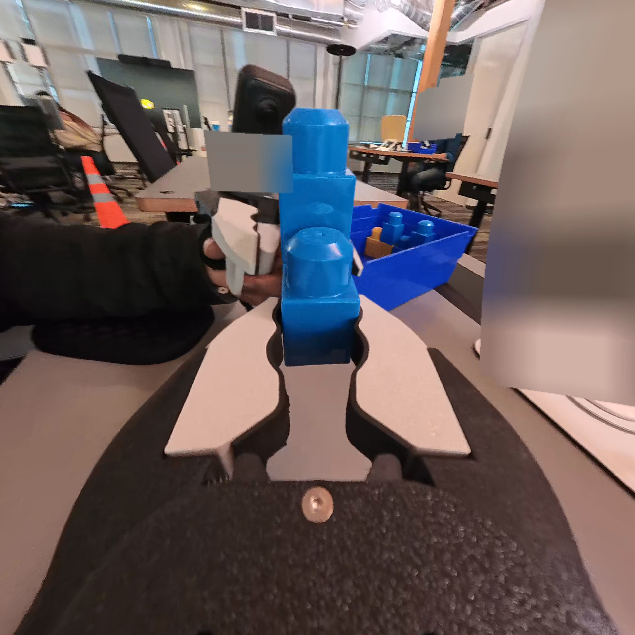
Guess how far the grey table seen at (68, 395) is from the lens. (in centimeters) About 24.7 centimeters from the camera.
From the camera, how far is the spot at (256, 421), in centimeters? The camera is 6.8 centimeters from the spot at (256, 421).
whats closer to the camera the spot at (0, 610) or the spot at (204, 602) The spot at (204, 602) is closer.
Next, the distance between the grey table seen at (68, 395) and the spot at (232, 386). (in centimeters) Around 27.1 centimeters.
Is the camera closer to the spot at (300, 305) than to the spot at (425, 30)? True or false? True.
